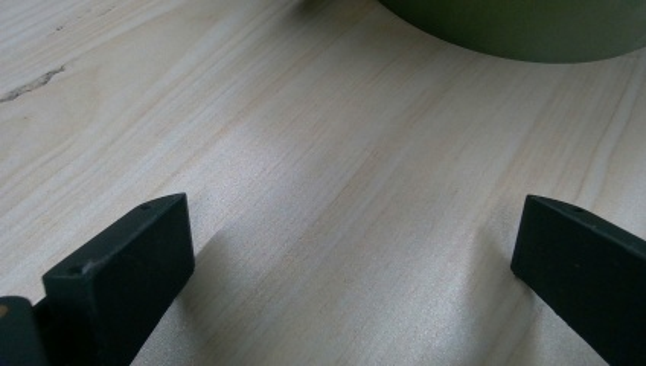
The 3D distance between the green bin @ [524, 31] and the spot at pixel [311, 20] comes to 0.084 m.
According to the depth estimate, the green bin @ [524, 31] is 0.121 m from the camera.
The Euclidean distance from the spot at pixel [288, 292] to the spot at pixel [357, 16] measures 0.119 m.
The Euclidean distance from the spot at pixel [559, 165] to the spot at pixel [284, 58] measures 0.109 m.
